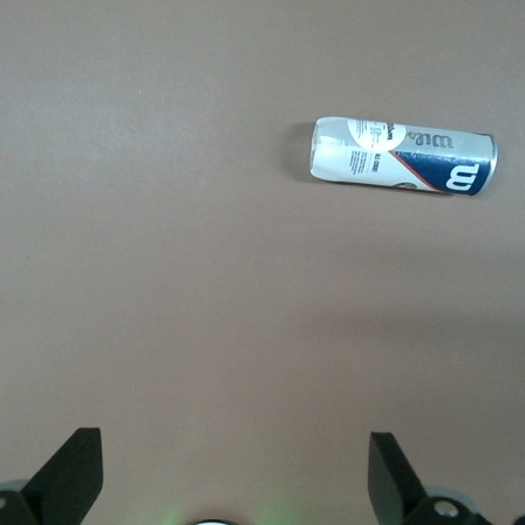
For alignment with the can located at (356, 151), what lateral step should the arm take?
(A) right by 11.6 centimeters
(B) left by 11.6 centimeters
(A)
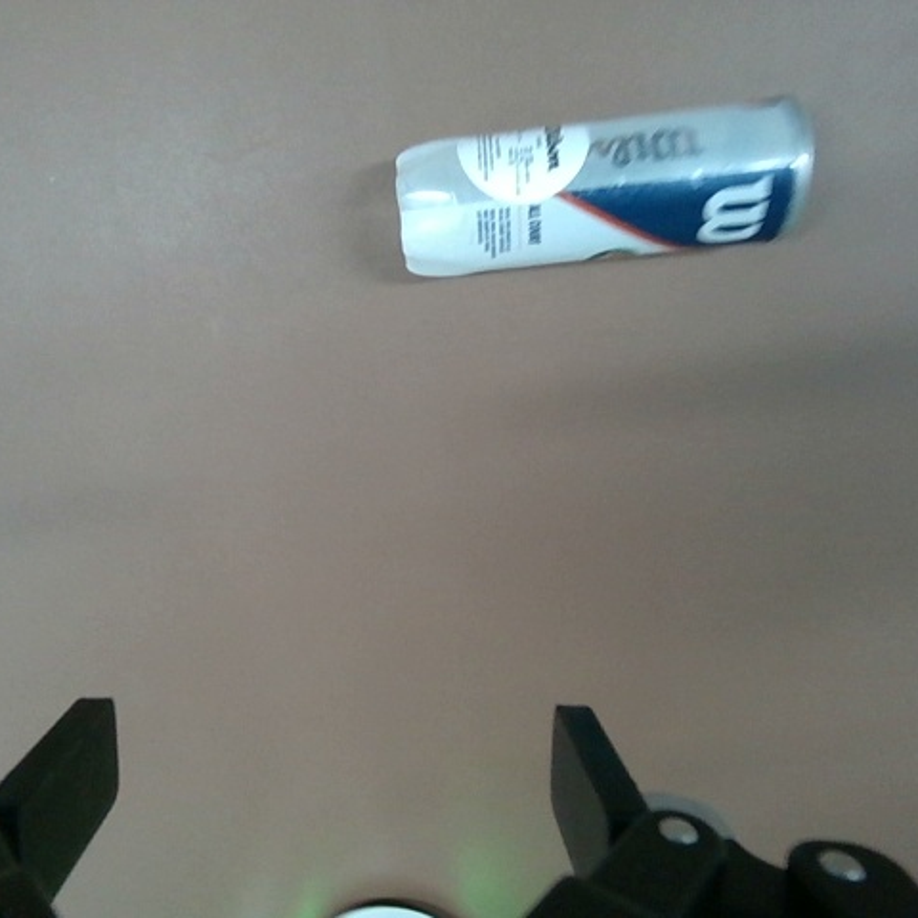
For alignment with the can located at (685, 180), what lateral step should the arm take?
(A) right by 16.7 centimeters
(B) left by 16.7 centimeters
(A)
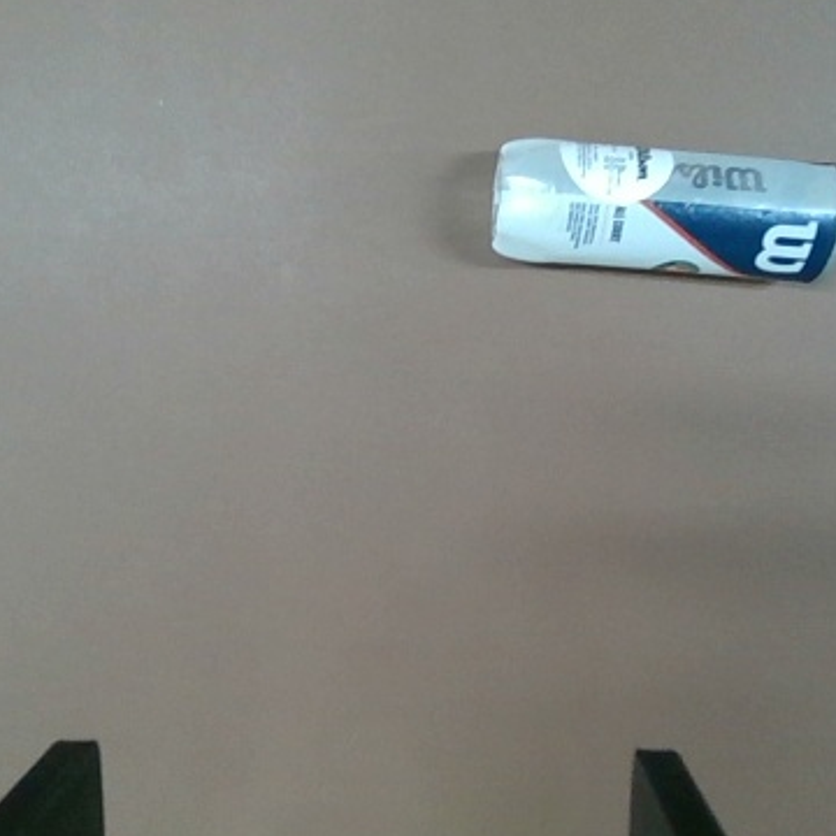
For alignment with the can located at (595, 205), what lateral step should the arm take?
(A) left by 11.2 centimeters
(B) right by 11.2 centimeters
(B)
